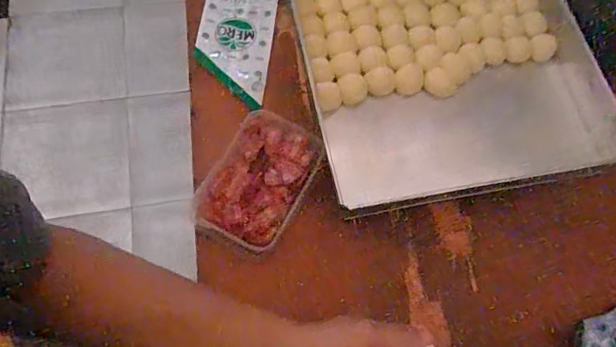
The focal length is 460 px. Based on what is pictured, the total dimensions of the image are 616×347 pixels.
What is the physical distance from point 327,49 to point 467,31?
22.4 centimetres

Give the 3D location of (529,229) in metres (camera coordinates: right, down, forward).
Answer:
(0.288, 0.073, 0.599)

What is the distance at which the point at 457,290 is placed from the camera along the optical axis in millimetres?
590

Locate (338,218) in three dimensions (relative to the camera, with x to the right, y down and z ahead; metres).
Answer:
(0.040, 0.057, 0.587)

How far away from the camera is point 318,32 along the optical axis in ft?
2.296

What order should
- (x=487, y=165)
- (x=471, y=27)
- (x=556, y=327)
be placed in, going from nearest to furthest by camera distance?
(x=556, y=327), (x=487, y=165), (x=471, y=27)

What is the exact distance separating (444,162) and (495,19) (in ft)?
0.855

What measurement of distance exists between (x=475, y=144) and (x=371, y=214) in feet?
0.654

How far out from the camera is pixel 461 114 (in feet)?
2.233

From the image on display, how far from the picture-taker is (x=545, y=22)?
73.2 centimetres

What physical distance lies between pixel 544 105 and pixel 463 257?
26.9 cm

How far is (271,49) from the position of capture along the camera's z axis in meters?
0.695

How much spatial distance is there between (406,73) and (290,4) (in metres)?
0.212

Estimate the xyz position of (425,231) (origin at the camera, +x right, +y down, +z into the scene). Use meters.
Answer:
(0.154, 0.075, 0.601)

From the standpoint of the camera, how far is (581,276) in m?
0.576

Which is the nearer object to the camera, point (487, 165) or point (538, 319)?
point (538, 319)

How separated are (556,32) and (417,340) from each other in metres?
0.605

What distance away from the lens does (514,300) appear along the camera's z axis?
1.916 feet

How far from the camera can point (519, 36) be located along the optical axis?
722 mm

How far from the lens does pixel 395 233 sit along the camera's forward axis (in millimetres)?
583

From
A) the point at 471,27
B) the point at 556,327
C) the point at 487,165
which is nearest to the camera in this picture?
the point at 556,327

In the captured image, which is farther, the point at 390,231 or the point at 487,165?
the point at 487,165

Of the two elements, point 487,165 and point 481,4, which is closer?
point 487,165
